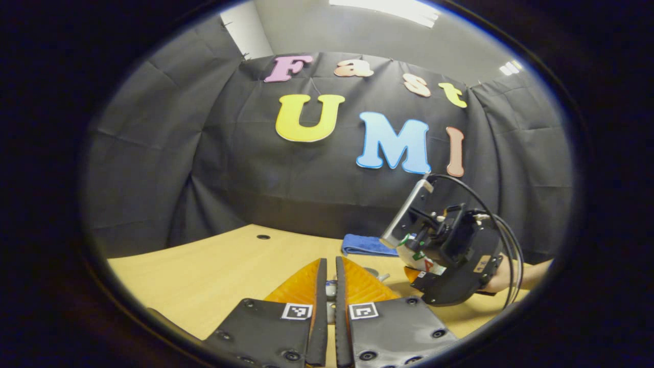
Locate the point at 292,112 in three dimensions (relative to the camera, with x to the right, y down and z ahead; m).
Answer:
(-0.186, -0.459, 0.769)

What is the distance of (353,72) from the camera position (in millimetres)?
794

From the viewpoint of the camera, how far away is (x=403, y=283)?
1.081 feet

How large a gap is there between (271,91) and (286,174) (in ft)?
2.024

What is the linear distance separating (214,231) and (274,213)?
404 millimetres

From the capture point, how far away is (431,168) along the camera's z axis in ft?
2.297

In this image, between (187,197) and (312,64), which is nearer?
(187,197)

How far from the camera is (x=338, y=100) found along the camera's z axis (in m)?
0.766

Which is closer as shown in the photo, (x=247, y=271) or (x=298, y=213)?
(x=247, y=271)

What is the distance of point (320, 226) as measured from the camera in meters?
0.756

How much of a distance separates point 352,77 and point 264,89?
55.1cm

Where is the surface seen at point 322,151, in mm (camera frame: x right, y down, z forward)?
(-25, -195, 745)

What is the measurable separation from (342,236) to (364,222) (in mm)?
127

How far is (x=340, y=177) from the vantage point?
733 millimetres

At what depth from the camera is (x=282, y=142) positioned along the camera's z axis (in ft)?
2.471

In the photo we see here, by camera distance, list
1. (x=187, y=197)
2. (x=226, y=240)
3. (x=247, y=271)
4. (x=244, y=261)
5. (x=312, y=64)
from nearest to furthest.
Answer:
(x=247, y=271) < (x=244, y=261) < (x=226, y=240) < (x=187, y=197) < (x=312, y=64)

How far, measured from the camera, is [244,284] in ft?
0.898

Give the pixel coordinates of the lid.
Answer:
[331,291]
